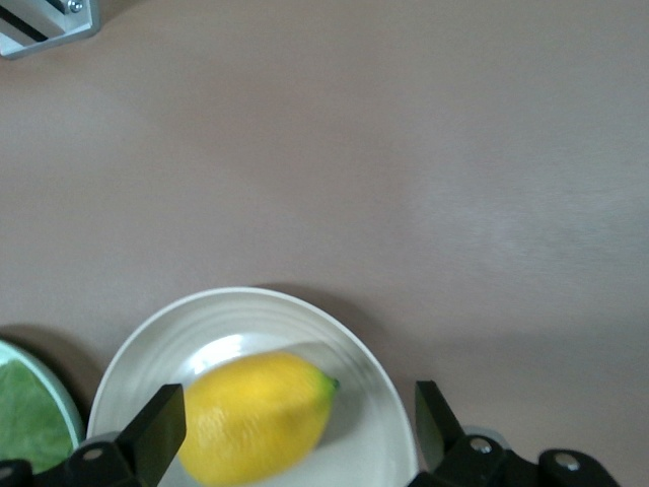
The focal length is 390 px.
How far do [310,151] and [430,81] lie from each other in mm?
87

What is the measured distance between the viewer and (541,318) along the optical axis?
0.23 m

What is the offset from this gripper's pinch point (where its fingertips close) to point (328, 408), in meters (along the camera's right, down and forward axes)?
(0.011, 0.029, 0.050)

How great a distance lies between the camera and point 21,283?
28.3cm

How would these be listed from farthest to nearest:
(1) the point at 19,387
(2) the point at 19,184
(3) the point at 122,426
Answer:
(2) the point at 19,184 → (1) the point at 19,387 → (3) the point at 122,426

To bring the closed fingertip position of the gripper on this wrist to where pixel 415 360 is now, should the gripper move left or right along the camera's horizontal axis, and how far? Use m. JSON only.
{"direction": "right", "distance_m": 0.064}

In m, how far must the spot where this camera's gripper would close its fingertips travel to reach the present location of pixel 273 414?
0.04

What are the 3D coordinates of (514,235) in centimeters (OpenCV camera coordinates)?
(11.1, -0.5, 23.2)

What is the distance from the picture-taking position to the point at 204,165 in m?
0.27

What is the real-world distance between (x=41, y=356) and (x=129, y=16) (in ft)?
0.83

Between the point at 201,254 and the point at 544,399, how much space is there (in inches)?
8.98

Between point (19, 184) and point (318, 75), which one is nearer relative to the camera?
point (318, 75)

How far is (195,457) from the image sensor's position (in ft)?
0.63

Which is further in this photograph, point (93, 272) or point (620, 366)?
point (93, 272)

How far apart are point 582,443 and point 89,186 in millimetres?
355

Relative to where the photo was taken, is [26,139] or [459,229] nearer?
[459,229]

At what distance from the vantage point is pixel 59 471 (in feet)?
0.34

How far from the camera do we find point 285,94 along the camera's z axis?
0.26 meters

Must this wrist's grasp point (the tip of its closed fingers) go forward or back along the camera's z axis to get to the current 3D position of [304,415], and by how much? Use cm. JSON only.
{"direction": "forward", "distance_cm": 3.6}

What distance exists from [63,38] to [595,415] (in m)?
0.42

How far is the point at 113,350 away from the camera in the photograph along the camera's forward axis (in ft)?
0.88

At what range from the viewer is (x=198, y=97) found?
268mm

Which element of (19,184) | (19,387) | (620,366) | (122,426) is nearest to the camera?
(620,366)

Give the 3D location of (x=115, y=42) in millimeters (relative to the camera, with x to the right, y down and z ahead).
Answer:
(-153, -146, 280)

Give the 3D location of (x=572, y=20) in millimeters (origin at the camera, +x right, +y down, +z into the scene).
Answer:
(147, -134, 233)

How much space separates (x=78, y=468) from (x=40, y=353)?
0.762 feet

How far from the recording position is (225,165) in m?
0.26
